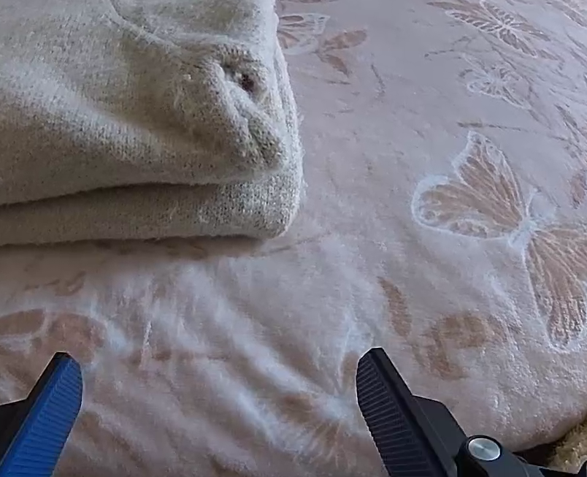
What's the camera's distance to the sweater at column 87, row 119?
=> 162 mm
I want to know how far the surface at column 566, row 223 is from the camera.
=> 231 mm
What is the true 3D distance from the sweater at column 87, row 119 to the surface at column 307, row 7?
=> 287 mm
